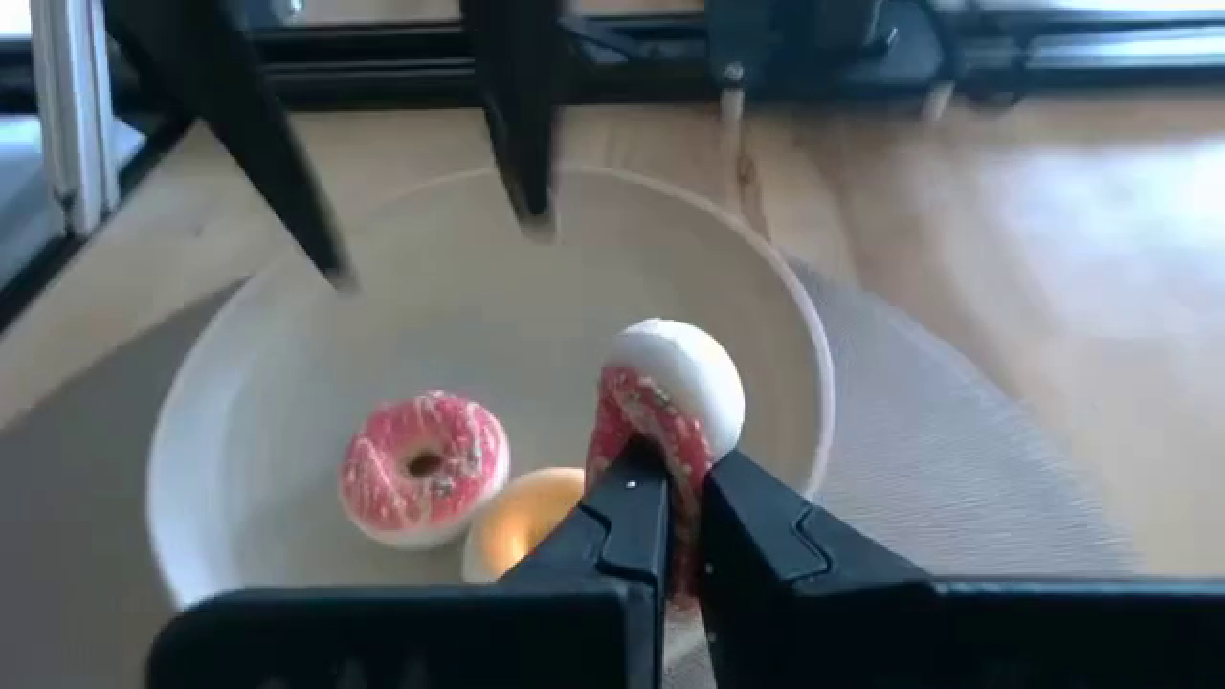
Tell me how far it is between the plate @ (487, 312) and the pink mini donut @ (427, 458). [inches] Leave out the unit.
2.9
I need the width of the pink mini donut @ (427, 458). [inches] Leave out the unit.
1.9
Find which of the pink mini donut @ (427, 458) and the plate lies farther from the camera.
plate
